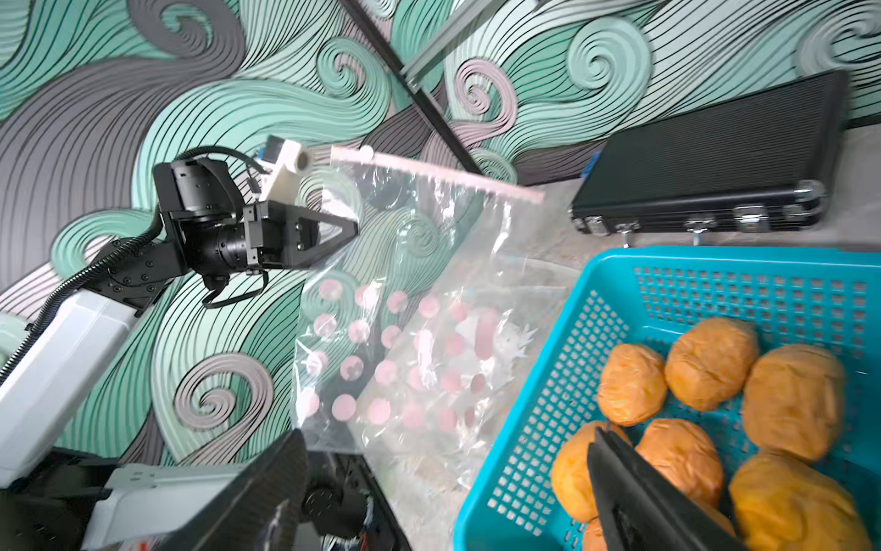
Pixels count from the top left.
Query: Let me know the depth of the potatoes at <710, 363>. Measure in cm. Reply in plain English.
Result: About 29.1 cm from the camera.
Query: how much do we shift the wrist sideways to center the fingers on the potatoes at <710, 363>
Measure in cm. Reply in plain English.
Result: Should be 24.4 cm to the right.
